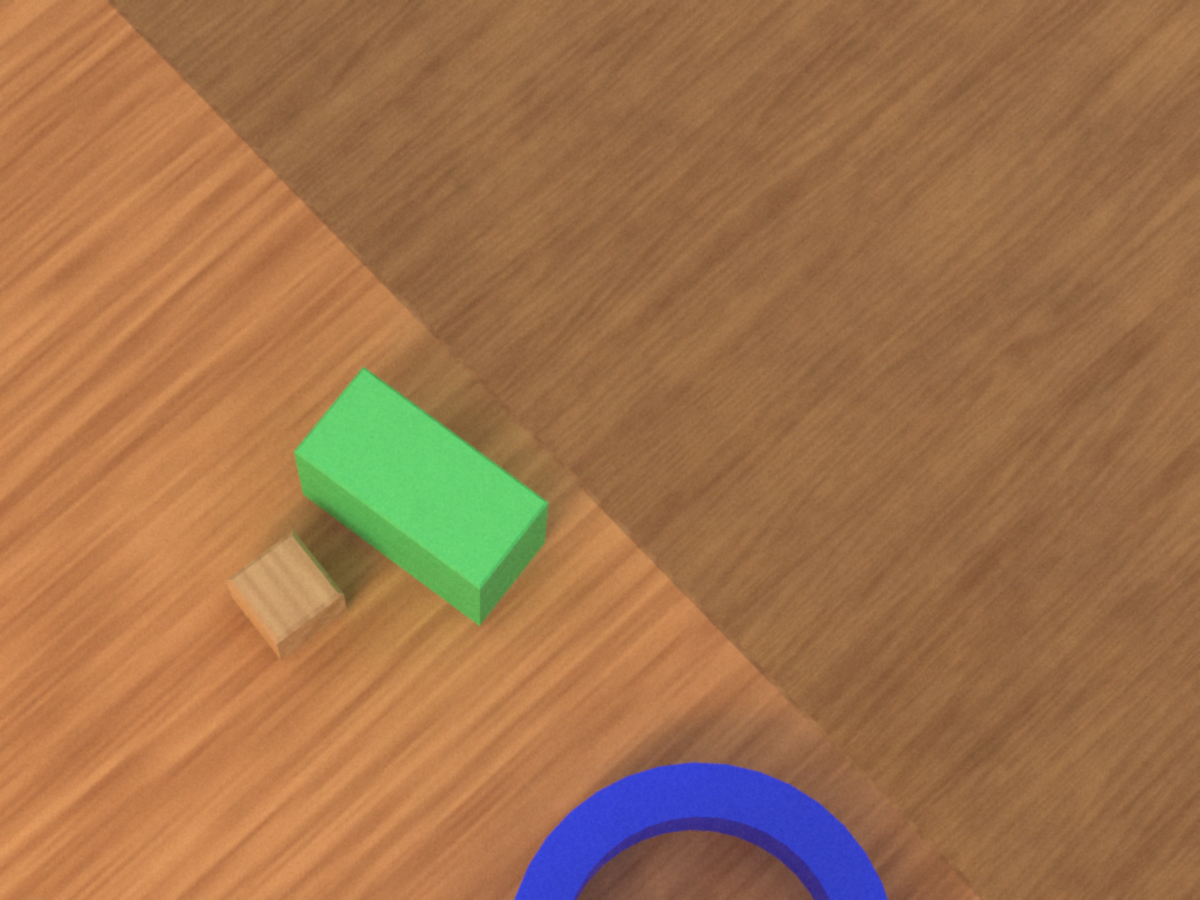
For this image, determine the depth of the cube at (287, 595).
around 801 millimetres
Which of these is closer to the viewer: the spot at (560, 828) or the spot at (950, 680)?
the spot at (560, 828)
The box at (421, 495) is how far from the camera?
around 787 millimetres
